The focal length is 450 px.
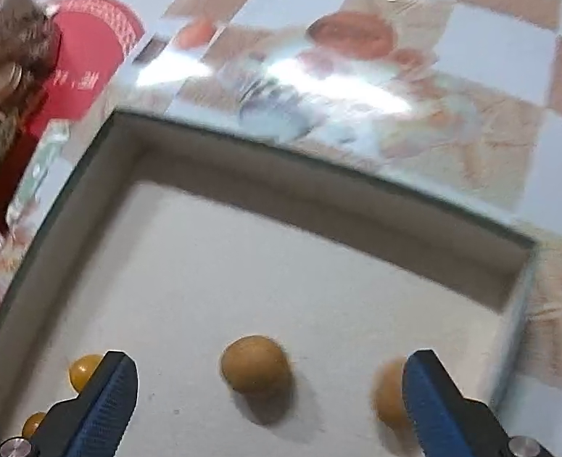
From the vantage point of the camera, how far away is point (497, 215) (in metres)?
0.18

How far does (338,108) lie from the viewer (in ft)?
0.73

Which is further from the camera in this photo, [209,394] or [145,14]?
[145,14]

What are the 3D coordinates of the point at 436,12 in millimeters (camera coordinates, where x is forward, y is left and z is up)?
(233, -93, 129)

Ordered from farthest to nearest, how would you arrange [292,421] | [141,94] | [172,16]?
[172,16] > [141,94] > [292,421]

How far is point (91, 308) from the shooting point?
0.21 meters

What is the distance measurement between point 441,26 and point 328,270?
0.16 metres

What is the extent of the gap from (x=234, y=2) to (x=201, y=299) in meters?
0.20

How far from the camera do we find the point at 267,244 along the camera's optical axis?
0.20m

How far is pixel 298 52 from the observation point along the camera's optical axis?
0.24 m

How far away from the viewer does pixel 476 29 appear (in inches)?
8.74

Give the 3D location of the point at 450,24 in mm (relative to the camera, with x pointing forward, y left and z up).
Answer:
(227, -99, 119)

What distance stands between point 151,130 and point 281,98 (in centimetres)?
7.1

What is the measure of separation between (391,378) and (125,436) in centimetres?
12.2

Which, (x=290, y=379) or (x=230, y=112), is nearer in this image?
(x=290, y=379)

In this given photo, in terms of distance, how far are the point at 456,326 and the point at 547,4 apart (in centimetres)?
21.0

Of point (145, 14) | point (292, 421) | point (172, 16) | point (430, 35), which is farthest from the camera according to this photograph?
point (145, 14)

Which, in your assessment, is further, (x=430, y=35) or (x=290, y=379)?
(x=430, y=35)

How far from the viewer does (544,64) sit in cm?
20.3

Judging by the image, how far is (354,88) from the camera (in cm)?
22.5

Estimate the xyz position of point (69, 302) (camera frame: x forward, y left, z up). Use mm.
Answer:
(216, 113, -39)

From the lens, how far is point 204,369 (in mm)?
185

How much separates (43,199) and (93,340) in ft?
0.35
